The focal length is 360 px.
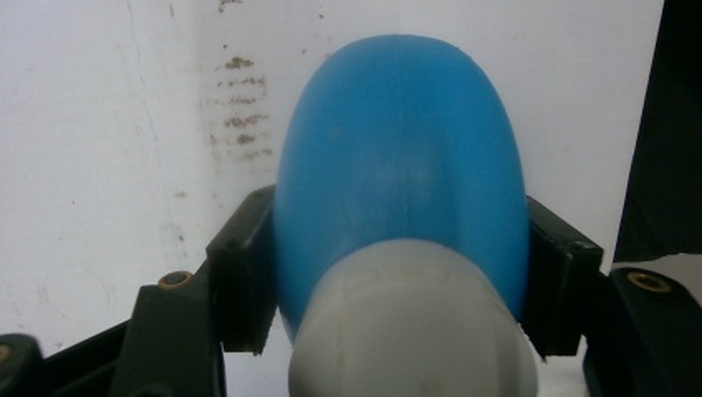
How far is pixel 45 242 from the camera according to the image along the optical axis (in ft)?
0.85

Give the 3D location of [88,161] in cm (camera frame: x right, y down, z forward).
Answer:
(-17.6, -2.5, 23.9)

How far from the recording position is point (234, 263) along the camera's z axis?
72mm

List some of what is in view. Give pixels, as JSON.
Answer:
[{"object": "blue bottle", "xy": [401, 166]}, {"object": "white cap", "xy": [409, 326]}]

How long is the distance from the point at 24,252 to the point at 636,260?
52.4 cm

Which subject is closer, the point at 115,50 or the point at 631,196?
the point at 115,50

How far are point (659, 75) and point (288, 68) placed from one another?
0.35m

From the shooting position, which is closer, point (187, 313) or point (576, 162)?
point (187, 313)

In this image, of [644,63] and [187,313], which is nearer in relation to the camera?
[187,313]

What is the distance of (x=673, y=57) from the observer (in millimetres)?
328

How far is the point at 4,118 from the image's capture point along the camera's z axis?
23.4 centimetres

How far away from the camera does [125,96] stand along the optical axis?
225mm

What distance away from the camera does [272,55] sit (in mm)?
213

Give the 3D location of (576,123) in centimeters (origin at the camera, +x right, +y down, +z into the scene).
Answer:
(13.5, -4.5, 21.4)

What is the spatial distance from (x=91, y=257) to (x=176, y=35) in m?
0.17

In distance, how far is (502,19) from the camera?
0.20 metres

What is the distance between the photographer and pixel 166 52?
21.6cm

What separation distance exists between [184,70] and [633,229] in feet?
1.28
